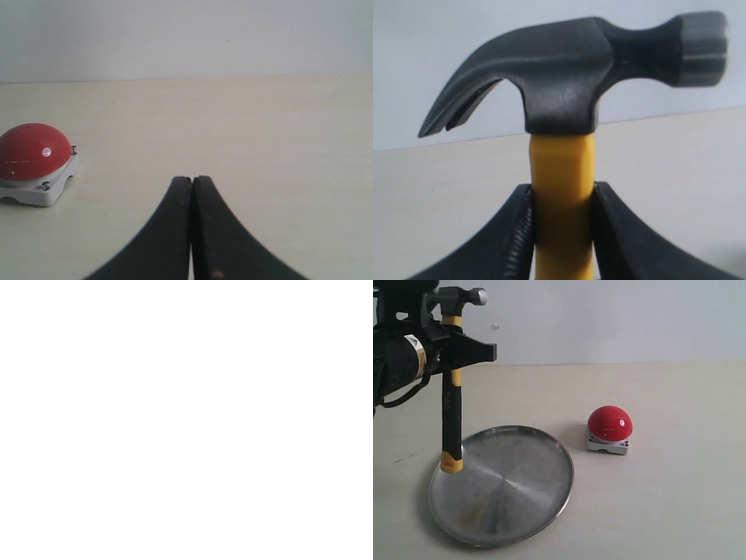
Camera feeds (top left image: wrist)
Need depth of the red button at [29, 153] from the camera. (in cm) Roughly is fine. Reply in plain English.
The range from the camera to the red button at [29, 153] is 38 cm.
How far left or right should I steer the arm to line up with the red button at [29, 153] in cm? Roughly is fine. Reply in plain English.
The TCP must translate sideways to align with the red button at [29, 153], by 18 cm left.
